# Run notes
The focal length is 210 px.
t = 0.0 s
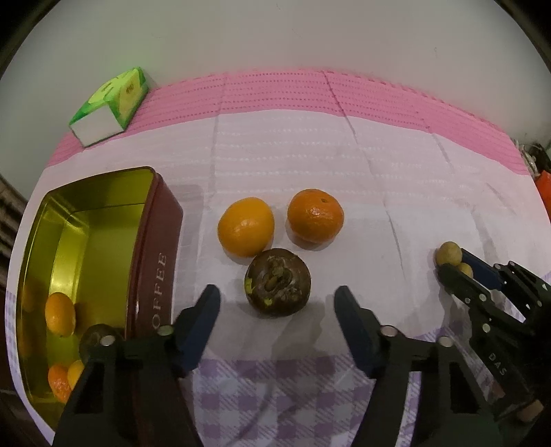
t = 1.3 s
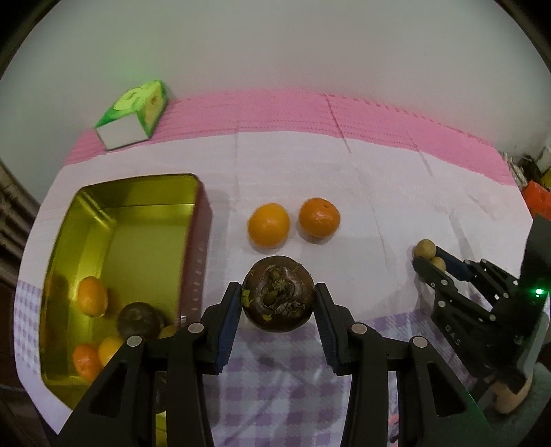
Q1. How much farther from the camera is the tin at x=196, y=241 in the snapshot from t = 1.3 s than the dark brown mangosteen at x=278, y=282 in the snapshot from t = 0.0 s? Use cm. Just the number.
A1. 3.9

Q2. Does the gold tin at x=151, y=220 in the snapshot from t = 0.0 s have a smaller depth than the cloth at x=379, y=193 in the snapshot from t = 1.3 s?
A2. yes

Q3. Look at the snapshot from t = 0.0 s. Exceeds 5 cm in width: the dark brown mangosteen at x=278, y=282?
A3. no

